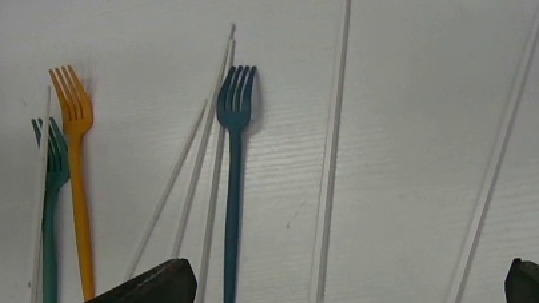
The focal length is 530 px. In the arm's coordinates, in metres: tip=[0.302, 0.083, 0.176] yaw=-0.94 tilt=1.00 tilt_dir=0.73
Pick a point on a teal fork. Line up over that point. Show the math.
Teal fork: pixel (59, 156)
Spot straight below the gripper: (396, 269)
Error right in the image: about -0.235 m
Error up in the image: about 0.080 m
Image right, in the arm's axes = (cos(yaw), sin(yaw)) = (cos(-0.94), sin(-0.94)) = (0.590, -0.808)
Image up, in the arm's axes = (-sin(yaw), cos(yaw)) = (0.808, 0.590)
Move = error right * image right + error up * image up = -0.235 * (0.590, -0.808) + 0.080 * (0.808, 0.590) = (-0.074, 0.237) m
Goal = tip + move = (0.302, 0.083) + (-0.074, 0.237) = (0.228, 0.320) m
Distance to move = sqrt((-0.074)^2 + 0.237^2) = 0.248 m
Already lined up (within 0.02 m)? 0.248 >= 0.02, so no
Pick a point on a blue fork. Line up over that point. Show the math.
Blue fork: pixel (236, 92)
Spot straight below the gripper: (396, 269)
Error right in the image: about -0.102 m
Error up in the image: about 0.115 m
Image right, in the arm's axes = (cos(yaw), sin(yaw)) = (cos(-0.94), sin(-0.94)) = (0.590, -0.808)
Image up, in the arm's axes = (-sin(yaw), cos(yaw)) = (0.808, 0.590)
Move = error right * image right + error up * image up = -0.102 * (0.590, -0.808) + 0.115 * (0.808, 0.590) = (0.033, 0.150) m
Goal = tip + move = (0.302, 0.083) + (0.033, 0.150) = (0.335, 0.233) m
Distance to move = sqrt(0.033^2 + 0.150^2) = 0.154 m
Already lined up (within 0.02 m)? 0.154 >= 0.02, so no
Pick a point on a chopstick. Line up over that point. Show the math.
Chopstick: pixel (500, 143)
Spot straight below the gripper: (396, 269)
Error right in the image: about 0.065 m
Error up in the image: about 0.075 m
Image right, in the arm's axes = (cos(yaw), sin(yaw)) = (cos(-0.94), sin(-0.94)) = (0.590, -0.808)
Image up, in the arm's axes = (-sin(yaw), cos(yaw)) = (0.808, 0.590)
Move = error right * image right + error up * image up = 0.065 * (0.590, -0.808) + 0.075 * (0.808, 0.590) = (0.099, -0.008) m
Goal = tip + move = (0.302, 0.083) + (0.099, -0.008) = (0.401, 0.075) m
Distance to move = sqrt(0.099^2 + (-0.008)^2) = 0.099 m
Already lined up (within 0.02 m)? 0.099 >= 0.02, so no
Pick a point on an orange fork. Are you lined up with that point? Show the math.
Orange fork: pixel (76, 107)
Spot straight below the gripper: (396, 269)
Error right in the image: about -0.222 m
Error up in the image: about 0.114 m
Image right, in the arm's axes = (cos(yaw), sin(yaw)) = (cos(-0.94), sin(-0.94)) = (0.590, -0.808)
Image up, in the arm's axes = (-sin(yaw), cos(yaw)) = (0.808, 0.590)
Move = error right * image right + error up * image up = -0.222 * (0.590, -0.808) + 0.114 * (0.808, 0.590) = (-0.039, 0.247) m
Goal = tip + move = (0.302, 0.083) + (-0.039, 0.247) = (0.263, 0.330) m
Distance to move = sqrt((-0.039)^2 + 0.247^2) = 0.250 m
Lined up (within 0.02 m)? 0.250 >= 0.02, so no
